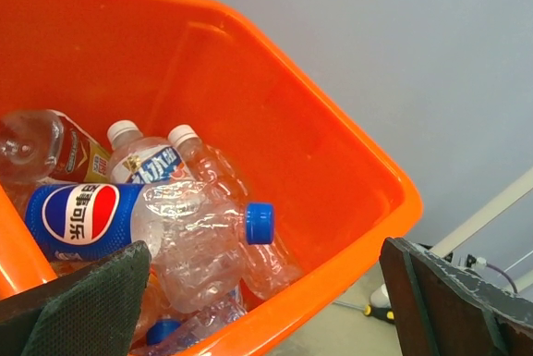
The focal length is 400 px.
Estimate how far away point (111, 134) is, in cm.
38.5
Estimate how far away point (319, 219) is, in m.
0.394
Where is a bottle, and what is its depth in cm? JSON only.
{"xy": [87, 218], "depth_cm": 26.3}
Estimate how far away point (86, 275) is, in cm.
10.3
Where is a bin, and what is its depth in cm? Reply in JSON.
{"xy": [24, 35], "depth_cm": 28.8}
